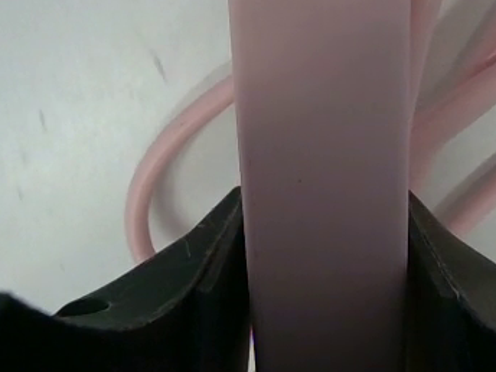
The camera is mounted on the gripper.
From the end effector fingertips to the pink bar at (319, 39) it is 7.5 centimeters.
